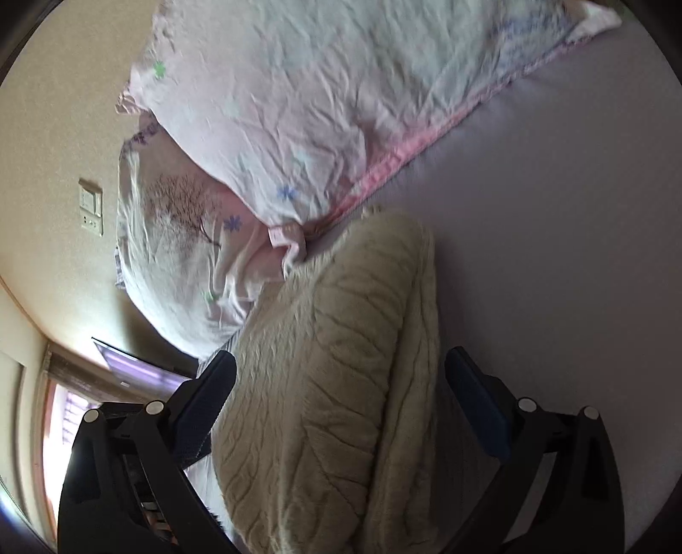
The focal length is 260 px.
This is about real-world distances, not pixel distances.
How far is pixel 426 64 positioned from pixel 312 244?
0.232 metres

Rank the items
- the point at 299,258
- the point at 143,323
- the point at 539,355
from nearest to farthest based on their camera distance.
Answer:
the point at 539,355 → the point at 299,258 → the point at 143,323

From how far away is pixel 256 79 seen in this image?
148 millimetres

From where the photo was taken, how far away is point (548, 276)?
0.315ft

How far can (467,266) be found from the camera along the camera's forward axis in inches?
5.50

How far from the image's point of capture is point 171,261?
13.61 inches

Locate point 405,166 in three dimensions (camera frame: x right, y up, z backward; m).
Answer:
(0.062, 0.106, -0.228)

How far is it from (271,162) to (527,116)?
0.703ft

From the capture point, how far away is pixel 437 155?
0.638 ft

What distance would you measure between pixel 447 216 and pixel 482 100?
120 mm

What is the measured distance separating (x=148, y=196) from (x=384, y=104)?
1.076 ft

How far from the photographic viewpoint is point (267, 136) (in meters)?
0.191

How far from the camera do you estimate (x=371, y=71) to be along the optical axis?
142mm

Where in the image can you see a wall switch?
(91, 207)

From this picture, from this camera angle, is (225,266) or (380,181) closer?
(380,181)

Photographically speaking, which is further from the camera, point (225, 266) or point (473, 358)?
point (225, 266)

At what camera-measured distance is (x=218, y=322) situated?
0.433 metres

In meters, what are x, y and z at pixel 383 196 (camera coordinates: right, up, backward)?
(0.041, 0.078, -0.240)
